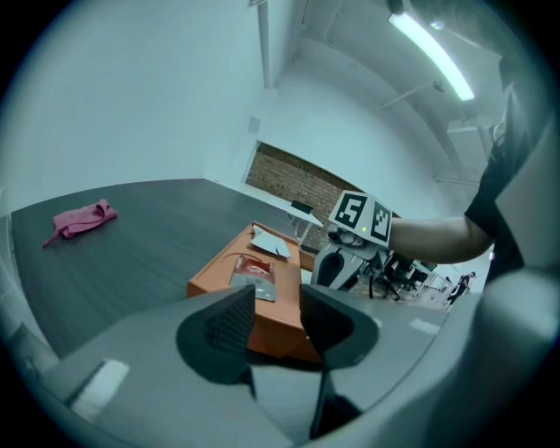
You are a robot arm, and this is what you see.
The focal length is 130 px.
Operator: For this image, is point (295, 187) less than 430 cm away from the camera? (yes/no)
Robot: Yes
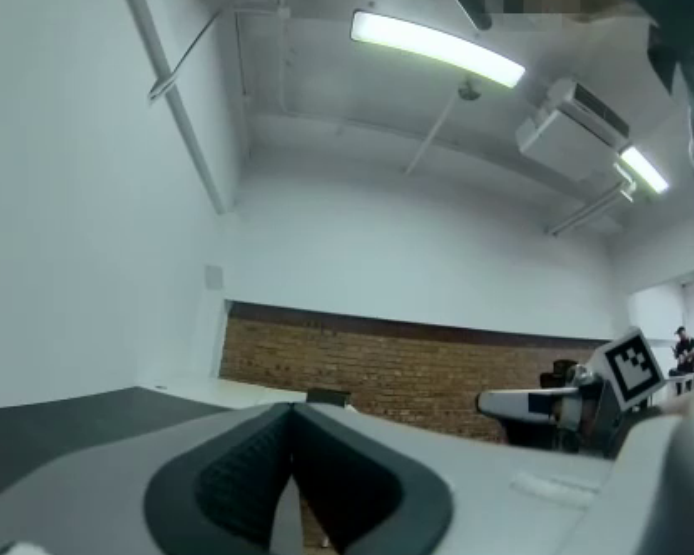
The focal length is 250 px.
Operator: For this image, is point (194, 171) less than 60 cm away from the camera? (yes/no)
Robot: No
